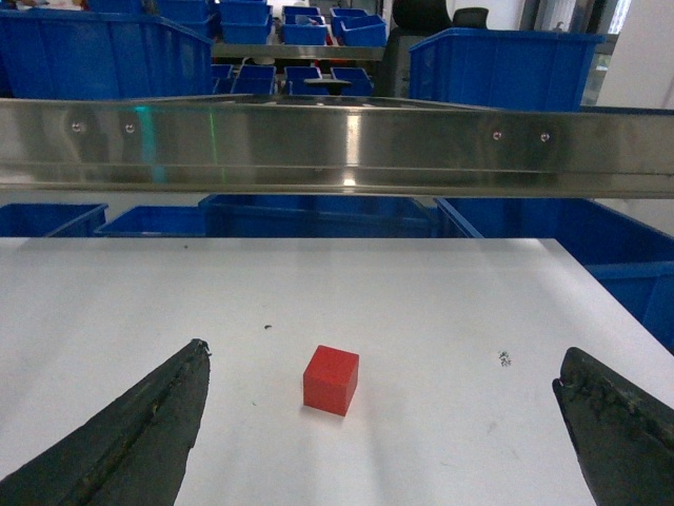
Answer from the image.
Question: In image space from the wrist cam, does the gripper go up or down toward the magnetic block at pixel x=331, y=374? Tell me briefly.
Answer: Move the hand down.

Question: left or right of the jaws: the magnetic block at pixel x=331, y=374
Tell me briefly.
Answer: The answer is left.

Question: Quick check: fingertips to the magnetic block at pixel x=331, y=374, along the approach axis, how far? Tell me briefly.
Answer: Looks like 0.155 m.

